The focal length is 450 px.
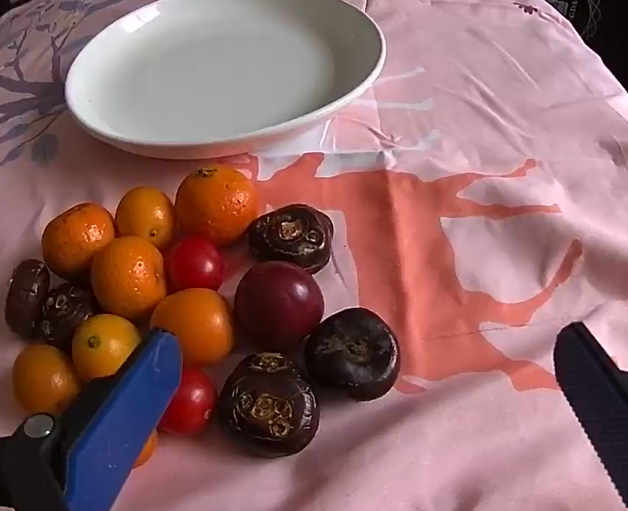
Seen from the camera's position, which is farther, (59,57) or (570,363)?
(59,57)

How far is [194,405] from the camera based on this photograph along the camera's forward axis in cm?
17.0

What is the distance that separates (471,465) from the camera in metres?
0.16

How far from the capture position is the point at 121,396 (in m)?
0.09

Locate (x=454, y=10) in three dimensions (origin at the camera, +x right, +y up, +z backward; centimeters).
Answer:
(14.5, 25.9, -40.8)

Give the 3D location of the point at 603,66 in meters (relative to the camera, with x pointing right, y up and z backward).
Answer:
(0.277, 0.177, -0.337)

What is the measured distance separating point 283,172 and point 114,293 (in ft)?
0.43

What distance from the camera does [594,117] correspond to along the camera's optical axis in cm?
29.4

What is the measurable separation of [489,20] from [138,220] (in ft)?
1.29

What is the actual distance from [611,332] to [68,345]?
0.892 ft

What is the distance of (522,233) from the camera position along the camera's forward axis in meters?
0.23

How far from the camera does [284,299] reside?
0.19 m

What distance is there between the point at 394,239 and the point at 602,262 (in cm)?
12.1

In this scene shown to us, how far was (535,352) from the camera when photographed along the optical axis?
19.5 centimetres

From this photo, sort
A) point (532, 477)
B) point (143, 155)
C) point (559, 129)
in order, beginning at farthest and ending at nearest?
point (559, 129) > point (143, 155) > point (532, 477)

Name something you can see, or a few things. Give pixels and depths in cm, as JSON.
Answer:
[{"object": "white plate", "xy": [224, 68], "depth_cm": 33.9}]

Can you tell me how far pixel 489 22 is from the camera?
0.39 m
